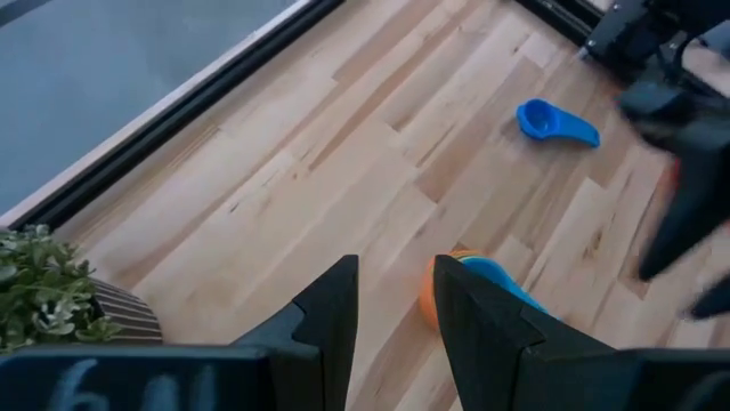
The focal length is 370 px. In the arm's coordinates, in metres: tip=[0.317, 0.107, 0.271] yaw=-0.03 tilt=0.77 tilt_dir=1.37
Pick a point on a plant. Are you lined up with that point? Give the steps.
Plant: pixel (49, 313)
Where the gripper would land if it went straight down: (332, 337)
Gap right in the picture ≈ -0.150 m
Gap up in the picture ≈ -0.003 m
Picture right, in the arm's axes = (cos(yaw), sin(yaw)) = (cos(-0.03), sin(-0.03)) = (1.000, -0.030)
Picture up, in the arm's axes = (-sin(yaw), cos(yaw)) = (0.030, 1.000)
Move = gap right × picture right + gap up × picture up = -0.150 × (1.000, -0.030) + (-0.003) × (0.030, 1.000) = (-0.150, 0.001) m
New position = tip + move = (0.317, 0.107) + (-0.150, 0.001) = (0.167, 0.108) m
Length of the move = √((-0.150)² + 0.001²) = 0.150 m
Lined up (within 0.02 m)? 0.150 ≥ 0.02, so no
